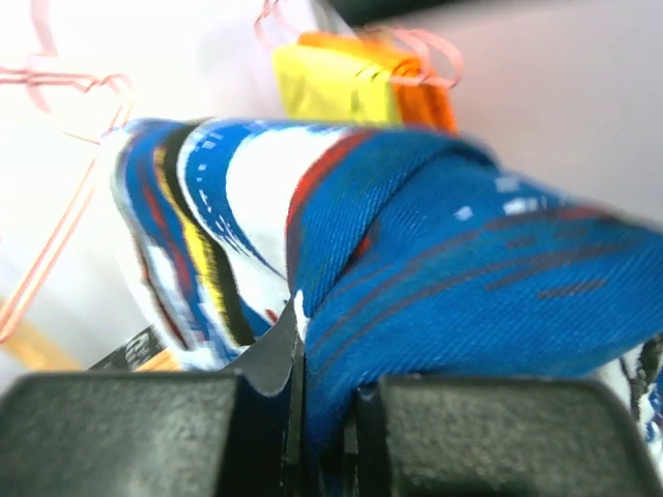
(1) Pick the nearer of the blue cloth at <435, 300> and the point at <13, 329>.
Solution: the blue cloth at <435, 300>
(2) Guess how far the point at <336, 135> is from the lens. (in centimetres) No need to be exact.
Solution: 11 centimetres
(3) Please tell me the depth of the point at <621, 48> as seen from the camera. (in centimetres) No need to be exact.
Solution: 43 centimetres
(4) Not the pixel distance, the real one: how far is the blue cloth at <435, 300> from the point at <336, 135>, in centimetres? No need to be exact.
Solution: 6 centimetres
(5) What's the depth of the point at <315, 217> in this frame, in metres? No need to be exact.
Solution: 0.09 metres
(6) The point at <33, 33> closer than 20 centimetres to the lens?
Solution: no
